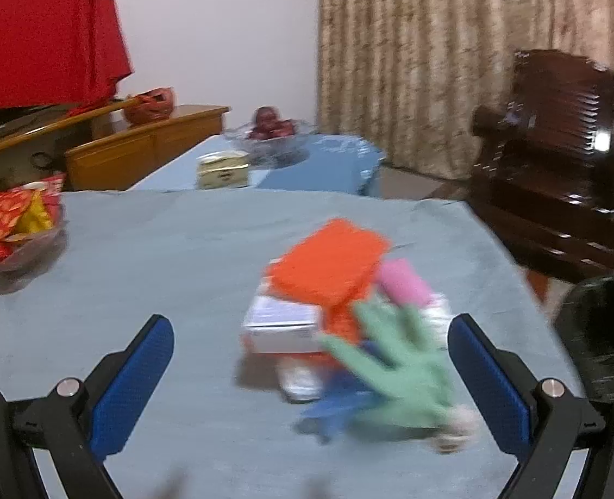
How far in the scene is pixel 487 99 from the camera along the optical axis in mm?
1756

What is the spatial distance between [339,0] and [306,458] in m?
2.811

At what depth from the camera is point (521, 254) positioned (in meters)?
1.293

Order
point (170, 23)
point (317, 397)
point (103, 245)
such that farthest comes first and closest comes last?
point (170, 23)
point (103, 245)
point (317, 397)

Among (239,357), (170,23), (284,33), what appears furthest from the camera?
(284,33)

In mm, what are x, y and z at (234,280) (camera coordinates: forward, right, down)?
(452, -99, 43)

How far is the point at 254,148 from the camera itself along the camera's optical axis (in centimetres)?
83.3

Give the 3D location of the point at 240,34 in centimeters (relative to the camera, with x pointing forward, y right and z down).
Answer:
(181.7, -43.7, -138.4)

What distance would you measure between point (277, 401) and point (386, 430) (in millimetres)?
103

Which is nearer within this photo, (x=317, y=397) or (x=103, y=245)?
(x=317, y=397)

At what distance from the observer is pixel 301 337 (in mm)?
249

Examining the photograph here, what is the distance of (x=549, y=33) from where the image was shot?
1234mm

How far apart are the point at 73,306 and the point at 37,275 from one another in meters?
0.155

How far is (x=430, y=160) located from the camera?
223.2cm

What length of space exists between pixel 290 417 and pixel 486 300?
0.903 feet

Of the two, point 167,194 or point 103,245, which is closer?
point 103,245

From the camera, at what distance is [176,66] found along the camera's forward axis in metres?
1.587

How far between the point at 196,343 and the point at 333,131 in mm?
2550

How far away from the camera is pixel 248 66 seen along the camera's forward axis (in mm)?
1967

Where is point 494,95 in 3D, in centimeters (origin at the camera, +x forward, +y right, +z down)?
(170.6, 118.4, -95.4)

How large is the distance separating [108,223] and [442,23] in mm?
2237

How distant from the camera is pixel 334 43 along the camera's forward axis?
2.281 m

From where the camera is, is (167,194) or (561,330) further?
(167,194)
